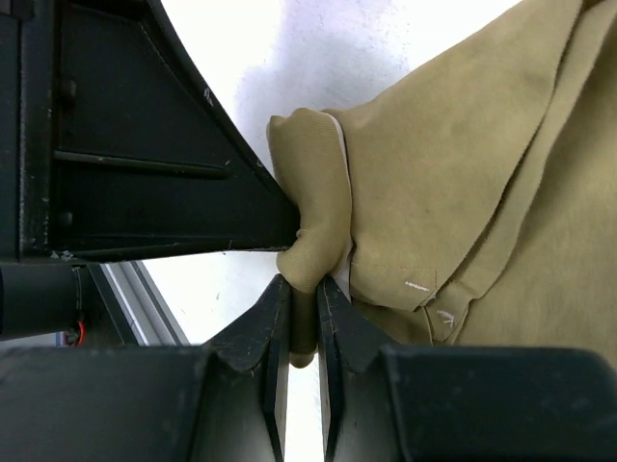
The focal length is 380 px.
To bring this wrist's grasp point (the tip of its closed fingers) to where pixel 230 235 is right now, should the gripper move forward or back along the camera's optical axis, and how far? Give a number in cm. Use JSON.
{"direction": "back", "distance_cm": 3.2}

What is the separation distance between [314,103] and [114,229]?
10.4 cm

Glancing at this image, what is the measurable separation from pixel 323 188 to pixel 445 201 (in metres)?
0.041

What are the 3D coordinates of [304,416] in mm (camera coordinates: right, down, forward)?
(-1, 83, 167)

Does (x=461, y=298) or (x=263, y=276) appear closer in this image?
(x=461, y=298)

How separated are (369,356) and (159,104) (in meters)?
0.080

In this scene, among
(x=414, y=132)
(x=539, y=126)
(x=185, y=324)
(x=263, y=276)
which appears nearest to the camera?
(x=539, y=126)

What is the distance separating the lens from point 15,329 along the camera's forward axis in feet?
0.920

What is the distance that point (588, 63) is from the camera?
97 mm

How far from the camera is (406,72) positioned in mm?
138

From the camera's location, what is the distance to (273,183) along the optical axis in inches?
4.88

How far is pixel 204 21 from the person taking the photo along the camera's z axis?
0.226 m

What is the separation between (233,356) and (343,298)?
0.163 ft

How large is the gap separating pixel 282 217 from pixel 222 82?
12.1cm

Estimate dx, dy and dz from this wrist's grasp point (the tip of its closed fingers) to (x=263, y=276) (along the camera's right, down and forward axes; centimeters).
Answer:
(-1.8, 0.4, 3.7)

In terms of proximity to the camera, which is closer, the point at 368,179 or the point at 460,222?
the point at 460,222

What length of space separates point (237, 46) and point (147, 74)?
124 millimetres

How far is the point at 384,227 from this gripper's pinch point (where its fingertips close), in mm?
39

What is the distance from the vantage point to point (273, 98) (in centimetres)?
18.4

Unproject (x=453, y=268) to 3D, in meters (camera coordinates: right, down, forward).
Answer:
(0.046, 0.012, 0.119)

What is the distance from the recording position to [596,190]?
100 mm

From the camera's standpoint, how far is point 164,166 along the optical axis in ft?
0.329

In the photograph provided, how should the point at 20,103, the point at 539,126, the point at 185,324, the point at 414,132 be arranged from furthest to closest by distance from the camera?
1. the point at 185,324
2. the point at 414,132
3. the point at 539,126
4. the point at 20,103

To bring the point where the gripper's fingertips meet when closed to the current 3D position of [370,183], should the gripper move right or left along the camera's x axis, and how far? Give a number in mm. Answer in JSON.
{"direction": "right", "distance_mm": 26}

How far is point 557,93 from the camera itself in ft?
0.333

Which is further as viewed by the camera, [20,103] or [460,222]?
[460,222]

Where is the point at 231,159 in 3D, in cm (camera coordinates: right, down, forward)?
(-2.2, -2.1, 11.3)
